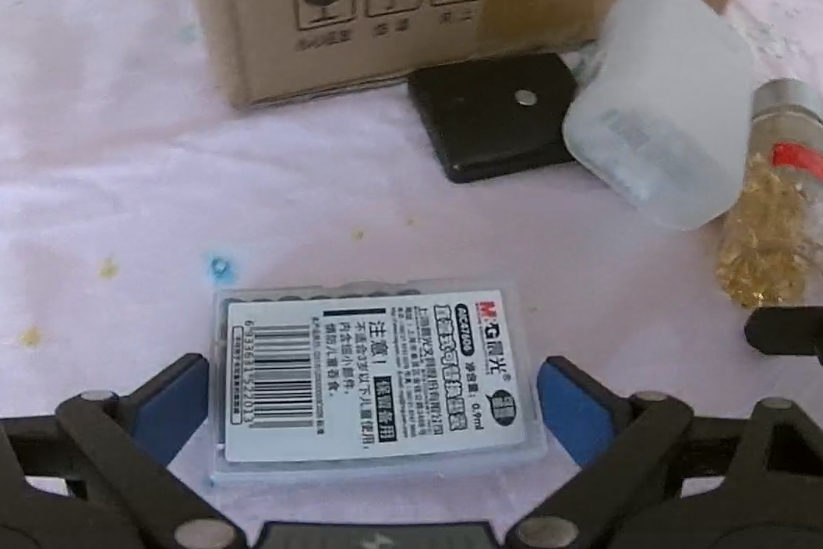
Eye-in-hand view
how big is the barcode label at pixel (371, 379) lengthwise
7.7 cm
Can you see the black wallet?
yes
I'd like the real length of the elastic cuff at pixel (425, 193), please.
I can't see the elastic cuff here.
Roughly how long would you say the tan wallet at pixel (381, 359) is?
I can't find the tan wallet in this picture.
